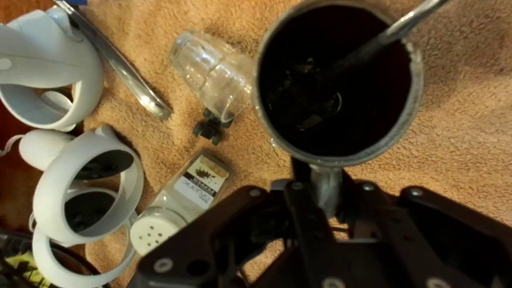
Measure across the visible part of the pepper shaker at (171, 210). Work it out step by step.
Real span ≈ 10.0 cm
Opposite edges: (134, 248), (221, 162)
Span in pixels = √((221 - 134)² + (248 - 162)²) = 122 px
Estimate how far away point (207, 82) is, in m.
0.214
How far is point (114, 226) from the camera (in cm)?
27.9
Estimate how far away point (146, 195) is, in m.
0.305
